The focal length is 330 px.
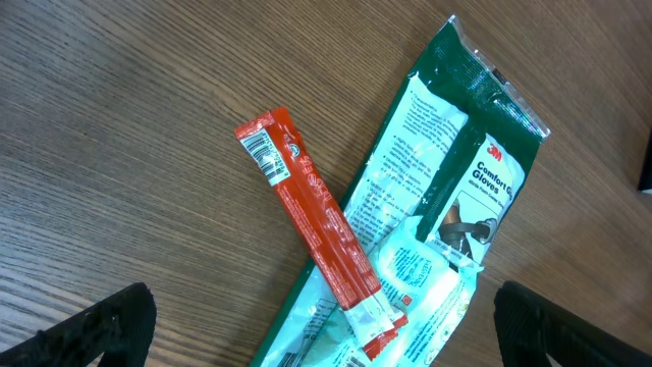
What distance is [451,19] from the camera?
226mm

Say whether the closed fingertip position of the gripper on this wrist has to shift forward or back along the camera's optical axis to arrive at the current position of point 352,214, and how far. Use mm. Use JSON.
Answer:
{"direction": "forward", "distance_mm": 113}

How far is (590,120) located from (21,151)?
1.374 ft

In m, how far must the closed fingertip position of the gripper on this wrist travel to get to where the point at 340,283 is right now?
0.099

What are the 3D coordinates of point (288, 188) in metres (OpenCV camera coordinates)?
(-0.022, 0.002, 0.190)

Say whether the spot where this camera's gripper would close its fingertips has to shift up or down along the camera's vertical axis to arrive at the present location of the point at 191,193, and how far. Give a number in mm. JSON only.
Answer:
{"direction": "up", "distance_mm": 29}

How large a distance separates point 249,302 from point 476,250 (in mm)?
164

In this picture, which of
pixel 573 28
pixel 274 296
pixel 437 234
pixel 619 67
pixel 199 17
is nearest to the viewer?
pixel 199 17

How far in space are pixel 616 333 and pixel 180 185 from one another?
1.514 ft

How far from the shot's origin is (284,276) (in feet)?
0.691

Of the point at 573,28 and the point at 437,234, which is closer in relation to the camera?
the point at 437,234

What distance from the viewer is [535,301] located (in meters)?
0.076

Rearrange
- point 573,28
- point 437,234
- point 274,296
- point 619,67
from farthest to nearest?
point 619,67 > point 573,28 > point 437,234 > point 274,296

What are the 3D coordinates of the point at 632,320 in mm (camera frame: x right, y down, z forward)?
(339, 151, 364)

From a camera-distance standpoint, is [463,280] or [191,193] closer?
[191,193]

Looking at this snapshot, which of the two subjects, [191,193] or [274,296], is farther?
[274,296]

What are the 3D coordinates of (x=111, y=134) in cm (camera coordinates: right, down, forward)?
(-11.1, -2.6, 16.8)

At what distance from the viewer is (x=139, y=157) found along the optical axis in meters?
0.174

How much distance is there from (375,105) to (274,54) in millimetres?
73

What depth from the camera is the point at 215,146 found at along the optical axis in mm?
187

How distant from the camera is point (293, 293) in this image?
21.0 centimetres

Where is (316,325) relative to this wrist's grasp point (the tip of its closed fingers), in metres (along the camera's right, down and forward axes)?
(-0.006, 0.056, 0.115)

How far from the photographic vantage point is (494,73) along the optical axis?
0.243 m

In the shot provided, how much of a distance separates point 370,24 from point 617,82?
0.267m

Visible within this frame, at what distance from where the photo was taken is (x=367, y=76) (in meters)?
0.217

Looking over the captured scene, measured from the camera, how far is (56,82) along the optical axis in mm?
158
